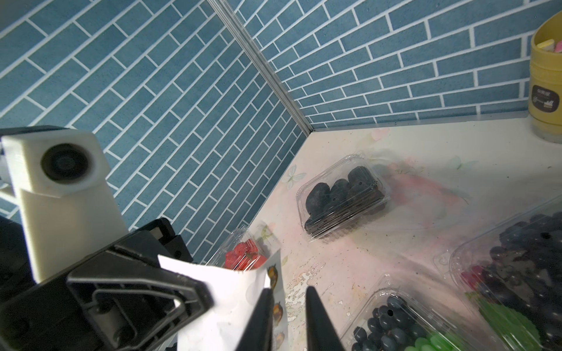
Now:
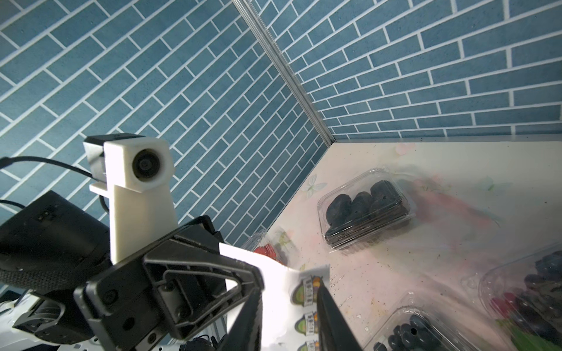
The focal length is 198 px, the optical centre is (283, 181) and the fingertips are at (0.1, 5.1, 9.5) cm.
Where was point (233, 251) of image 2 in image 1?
[175, 264]
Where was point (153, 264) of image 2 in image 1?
[79, 284]
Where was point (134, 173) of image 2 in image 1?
[46, 174]
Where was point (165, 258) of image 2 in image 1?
[94, 276]
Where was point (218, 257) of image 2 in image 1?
[158, 272]
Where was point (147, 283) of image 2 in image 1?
[75, 305]
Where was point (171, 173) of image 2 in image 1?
[104, 172]
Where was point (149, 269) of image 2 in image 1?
[75, 289]
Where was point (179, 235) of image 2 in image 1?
[120, 245]
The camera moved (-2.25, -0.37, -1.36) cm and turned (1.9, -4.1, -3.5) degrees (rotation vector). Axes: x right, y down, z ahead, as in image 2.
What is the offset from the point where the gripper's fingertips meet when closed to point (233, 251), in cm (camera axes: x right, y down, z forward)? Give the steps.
Same point in image 1: (175, 264)
Lens distortion: small
With the camera's turn undone = (175, 264) rotated by (-1.9, 4.1, 3.5) degrees = (187, 262)
Parallax in x = 187 - 233 = -46 px
Pixels from centre = 187 - 283 = -96 px
Depth = (focal length * move right - pixels from centre * move ahead) / parallax = (198 * (-2.25) - (-96) * (-1.36)) / (-46) = (-445.5 - 130.56) / (-46) = -576.06 / (-46) = 12.5 cm
Right of the camera ≈ -3.2 cm
Down from the camera ≈ 4.1 cm
Offset = (right, down, depth) - fingertips = (-3.2, 4.1, 12.5) - (0.1, 5.1, 9.5) = (-3.3, -1.0, 3.0) cm
Between the fingers? no
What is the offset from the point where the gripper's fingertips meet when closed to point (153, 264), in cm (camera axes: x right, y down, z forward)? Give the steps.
Same point in image 1: (79, 284)
Lens distortion: small
With the camera's turn undone = (79, 284) rotated by (-1.9, 4.1, 3.5) degrees = (98, 273)
Parallax in x = 98 - 153 = -55 px
Pixels from centre = 98 - 283 = -185 px
Depth = (focal length * move right - pixels from centre * move ahead) / parallax = (198 * (-2.25) - (-185) * (-1.36)) / (-55) = (-445.5 - 251.6) / (-55) = -697.1 / (-55) = 12.7 cm
Right of the camera ≈ -8.4 cm
Down from the camera ≈ 5.0 cm
Offset = (right, down, depth) - fingertips = (-8.4, 5.0, 12.7) - (0.1, 5.1, 9.5) = (-8.5, -0.1, 3.2) cm
Between the fingers? no
